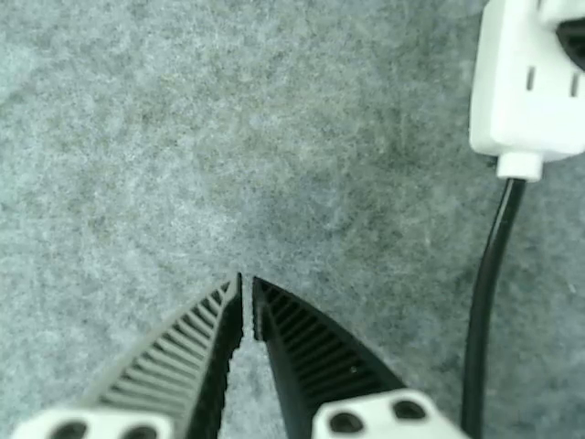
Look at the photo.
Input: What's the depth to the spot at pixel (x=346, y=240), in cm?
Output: 11.9 cm
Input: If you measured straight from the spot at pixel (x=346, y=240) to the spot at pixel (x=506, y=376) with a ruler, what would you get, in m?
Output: 0.059 m
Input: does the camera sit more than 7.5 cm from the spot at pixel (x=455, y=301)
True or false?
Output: true
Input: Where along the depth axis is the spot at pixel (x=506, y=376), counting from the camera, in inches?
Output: 4.6 in
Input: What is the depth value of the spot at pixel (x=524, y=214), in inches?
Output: 4.6 in
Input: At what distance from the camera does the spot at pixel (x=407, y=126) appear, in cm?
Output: 11.5 cm
